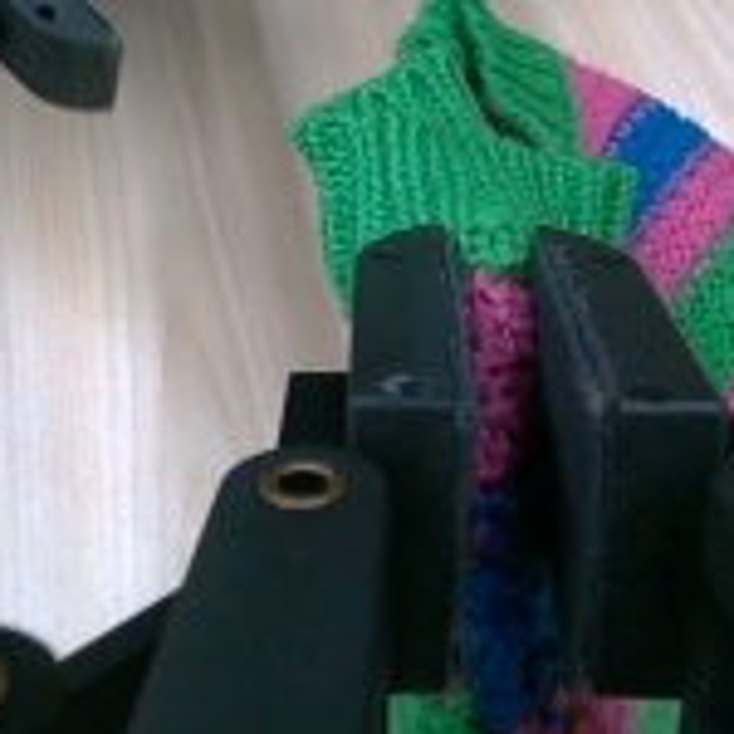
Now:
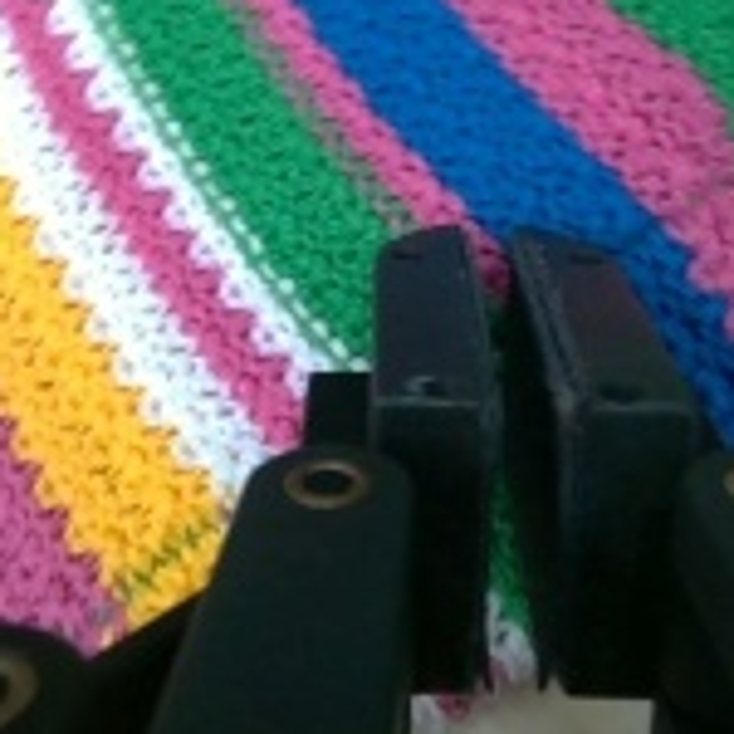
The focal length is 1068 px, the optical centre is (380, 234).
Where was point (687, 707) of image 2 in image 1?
on the gripper
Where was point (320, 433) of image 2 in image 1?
on the gripper
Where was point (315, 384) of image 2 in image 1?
on the gripper
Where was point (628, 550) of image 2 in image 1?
on the gripper
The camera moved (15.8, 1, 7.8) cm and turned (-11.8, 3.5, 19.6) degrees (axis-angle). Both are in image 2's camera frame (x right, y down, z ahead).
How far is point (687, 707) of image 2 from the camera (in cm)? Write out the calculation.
In image 1: it moves with the camera, so can't triangulate
Depth by eye ≈ 7.0 cm
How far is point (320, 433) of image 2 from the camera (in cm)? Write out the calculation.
In image 1: it moves with the camera, so can't triangulate
Depth by eye ≈ 8.0 cm
